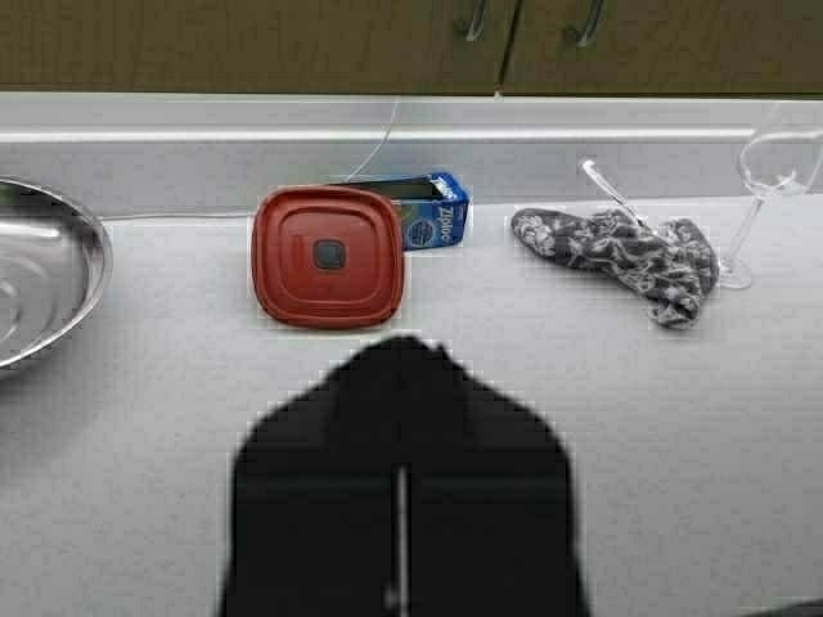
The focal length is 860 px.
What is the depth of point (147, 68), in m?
0.454
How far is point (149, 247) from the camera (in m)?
0.809
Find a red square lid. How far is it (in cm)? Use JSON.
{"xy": [327, 243], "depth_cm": 79.0}
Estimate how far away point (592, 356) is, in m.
0.787
